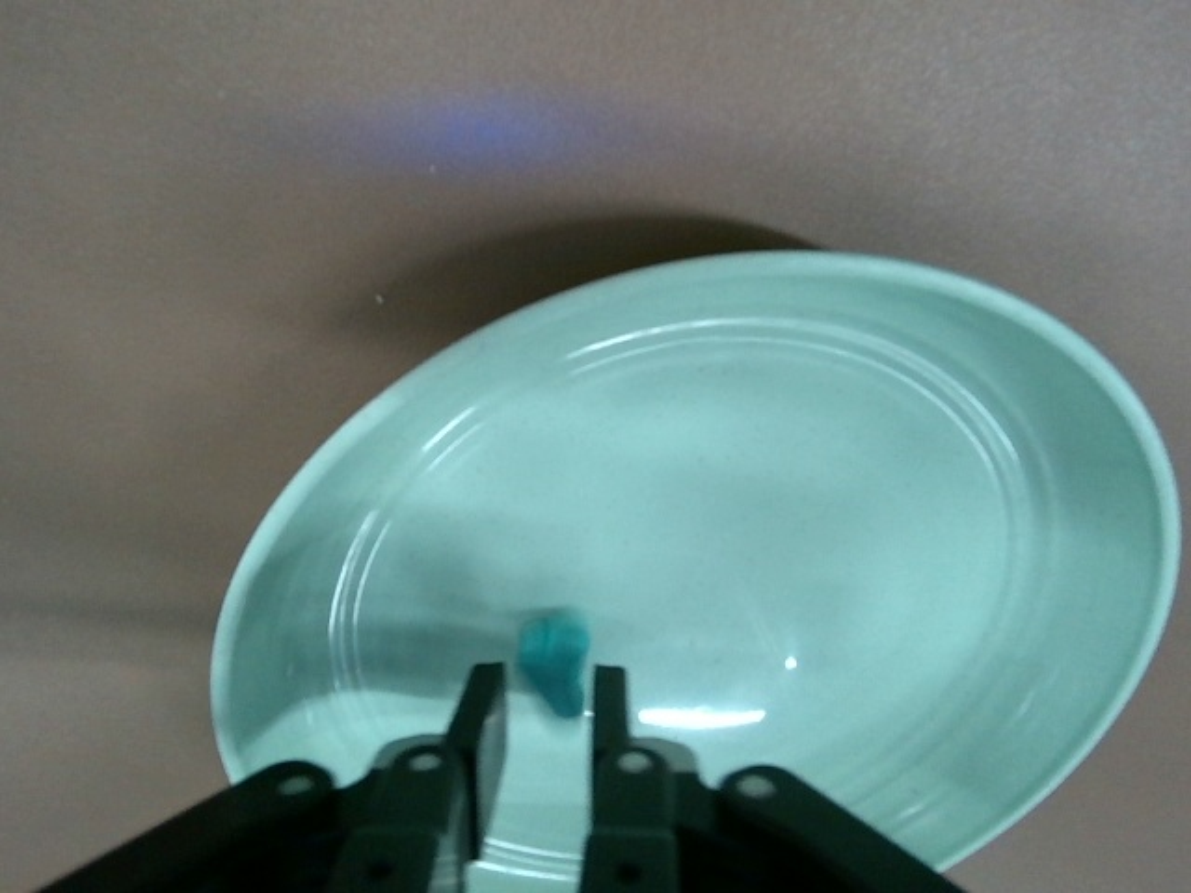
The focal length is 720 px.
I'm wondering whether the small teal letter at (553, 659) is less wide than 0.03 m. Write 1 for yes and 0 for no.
1
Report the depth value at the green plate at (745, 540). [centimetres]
~15 cm
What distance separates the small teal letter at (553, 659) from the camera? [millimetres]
~153 mm
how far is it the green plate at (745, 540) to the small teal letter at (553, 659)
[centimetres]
~5 cm
